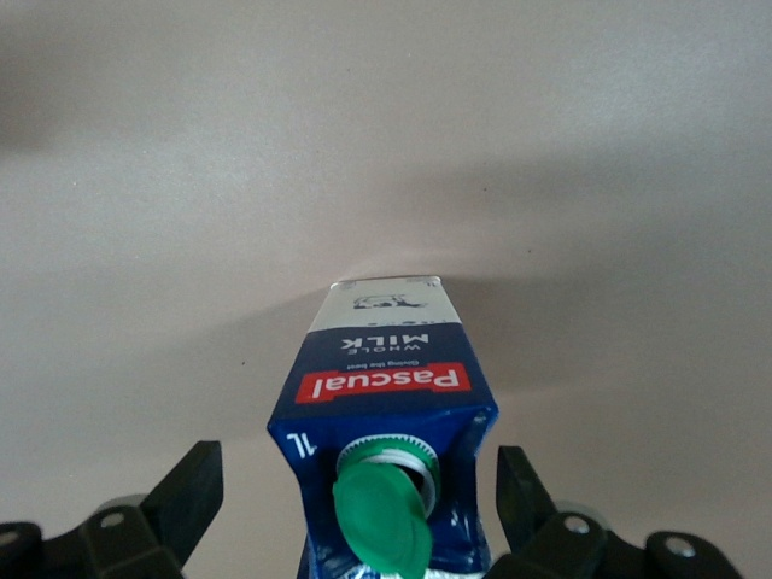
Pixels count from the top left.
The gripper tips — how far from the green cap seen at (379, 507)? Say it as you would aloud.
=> four centimetres
